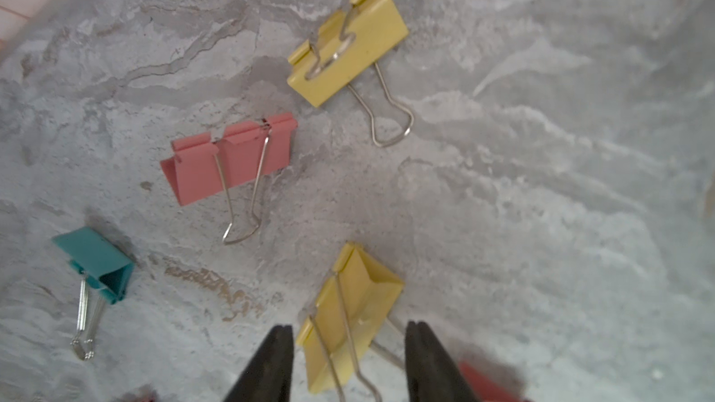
If the camera pans right, will the blue clip at [97, 260] drift toward the middle of the frame? Return JSON.
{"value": "no"}
Leaving out the nearer of the blue clip at [97, 260] and the pink binder clip at [208, 166] to the camera, is the blue clip at [97, 260] the one left? Return JSON.
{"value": "yes"}
After rotating the image 360 degrees, does the blue clip at [97, 260] appear to the left of the pink binder clip at [208, 166]? Return JSON.
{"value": "yes"}
Suppose the pink binder clip at [208, 166] gets carried past the yellow clip at [328, 67] to its far side. Would it go left or right across the image? Return JSON.
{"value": "right"}
If objects in the photo were listed from top to bottom, which of the pink binder clip at [208, 166] or the blue clip at [97, 260] would come later? Return JSON.
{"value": "the blue clip"}
